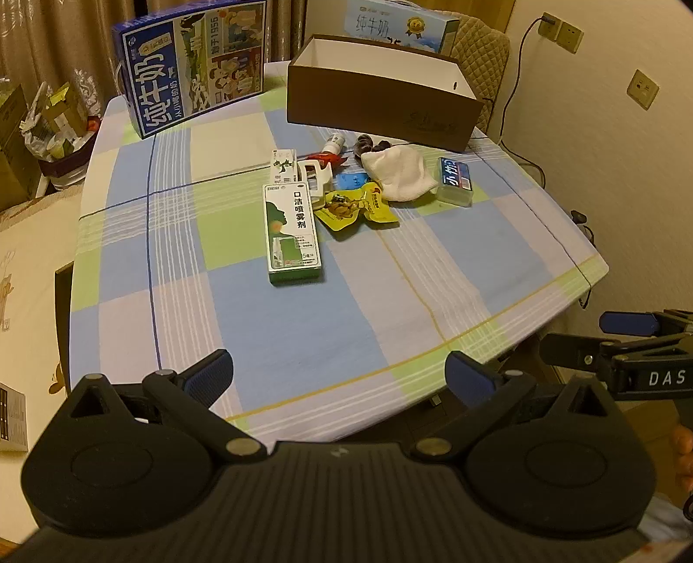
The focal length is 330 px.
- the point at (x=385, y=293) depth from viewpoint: 14.4 in
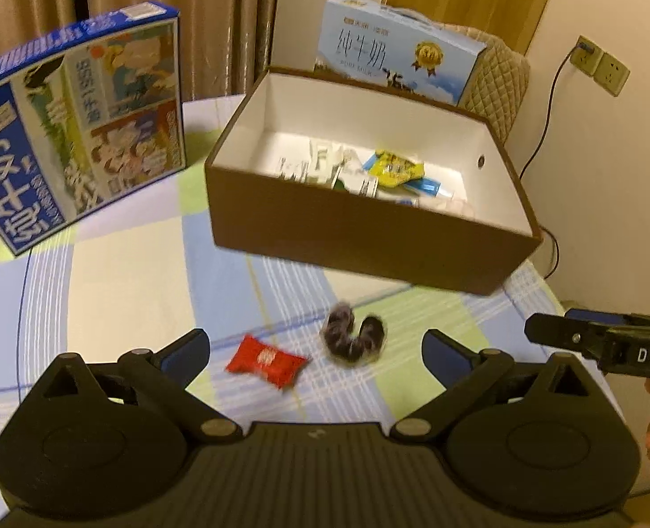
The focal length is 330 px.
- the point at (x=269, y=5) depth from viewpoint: 38.8 in
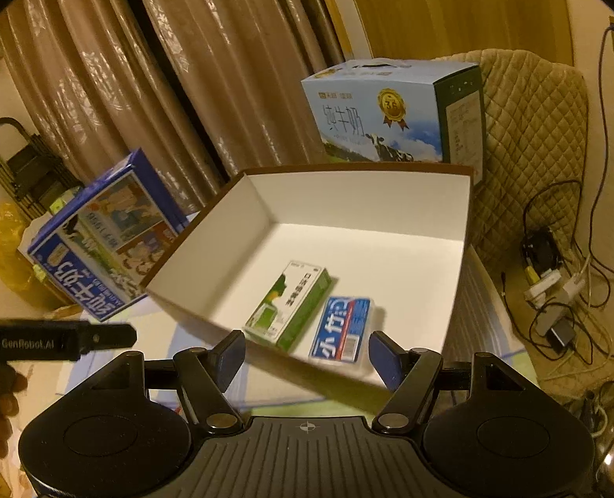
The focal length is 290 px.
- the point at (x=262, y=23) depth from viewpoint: 38.1 in
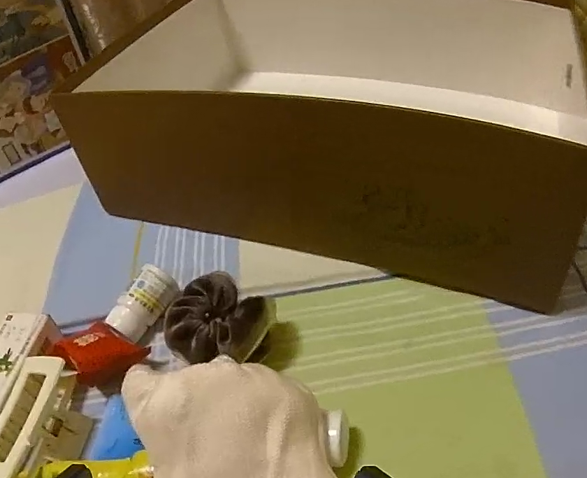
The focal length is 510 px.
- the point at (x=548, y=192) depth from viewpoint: 9.2 in
